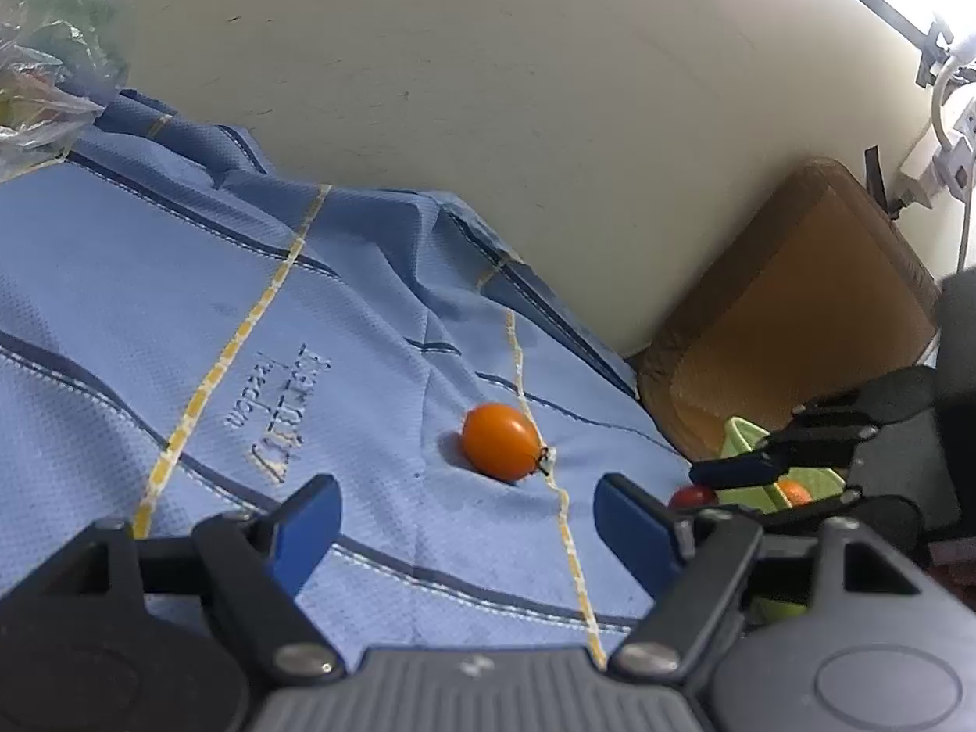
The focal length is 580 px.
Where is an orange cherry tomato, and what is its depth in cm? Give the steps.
Location: (502, 446)
Endpoints: (462, 429), (540, 455)
Apparent size = √((540 − 462)² + (455 − 429)²) = 82 px
Real size ≈ 3.4 cm
Distance = focal length × real size / apparent size = 580 × 3.4 / 82 = 24.0 cm
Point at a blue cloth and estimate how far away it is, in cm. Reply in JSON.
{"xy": [25, 343], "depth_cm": 14.5}
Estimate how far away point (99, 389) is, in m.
0.15
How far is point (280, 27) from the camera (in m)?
0.32
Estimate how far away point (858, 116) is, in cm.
40.2
